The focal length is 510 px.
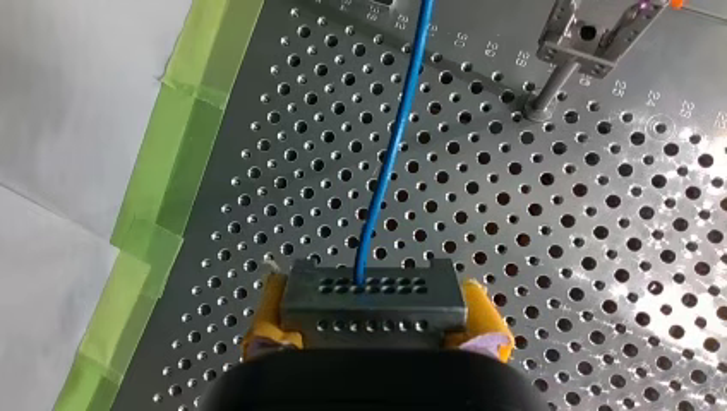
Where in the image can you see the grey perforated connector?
(374, 297)

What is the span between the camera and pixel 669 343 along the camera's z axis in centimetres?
30.6

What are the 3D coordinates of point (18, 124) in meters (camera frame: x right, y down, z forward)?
(-0.260, -0.072, 0.387)

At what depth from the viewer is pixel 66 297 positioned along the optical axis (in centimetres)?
37.7

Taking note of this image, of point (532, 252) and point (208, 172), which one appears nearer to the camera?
point (532, 252)

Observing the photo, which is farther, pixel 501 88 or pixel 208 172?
pixel 208 172

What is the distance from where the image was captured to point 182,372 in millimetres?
358

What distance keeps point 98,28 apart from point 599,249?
1.221ft

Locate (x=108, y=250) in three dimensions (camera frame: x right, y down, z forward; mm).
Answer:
(-183, 22, 369)

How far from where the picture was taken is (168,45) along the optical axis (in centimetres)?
36.2

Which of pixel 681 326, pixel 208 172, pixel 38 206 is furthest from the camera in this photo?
pixel 38 206

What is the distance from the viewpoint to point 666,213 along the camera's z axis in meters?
0.307

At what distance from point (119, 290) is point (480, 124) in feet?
0.898

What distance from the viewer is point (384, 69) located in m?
0.336

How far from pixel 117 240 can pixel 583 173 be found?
316mm

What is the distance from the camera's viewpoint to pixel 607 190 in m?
0.313

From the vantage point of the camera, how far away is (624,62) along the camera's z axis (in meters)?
0.311

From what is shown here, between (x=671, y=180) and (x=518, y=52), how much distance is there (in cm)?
11.9
